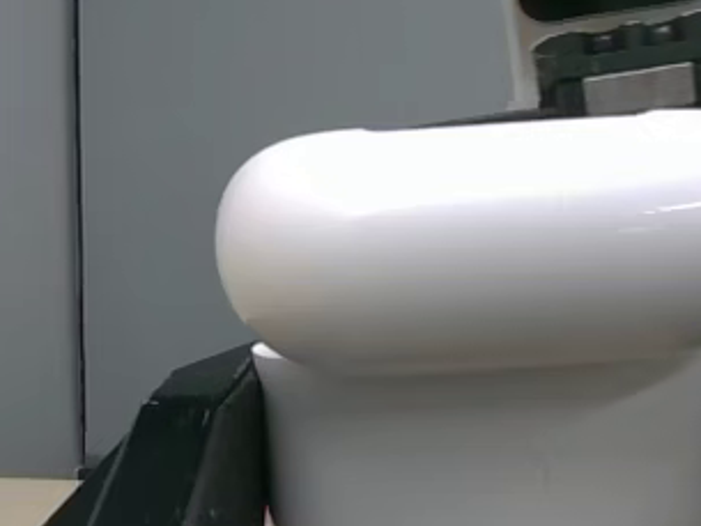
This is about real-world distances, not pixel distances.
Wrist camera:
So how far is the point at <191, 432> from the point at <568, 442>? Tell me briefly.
Around 1.4in, point to point.
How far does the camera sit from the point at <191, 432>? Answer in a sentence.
The camera is 3.1in from the point at <191, 432>.
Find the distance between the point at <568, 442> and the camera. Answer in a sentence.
The camera is 3.3in from the point at <568, 442>.
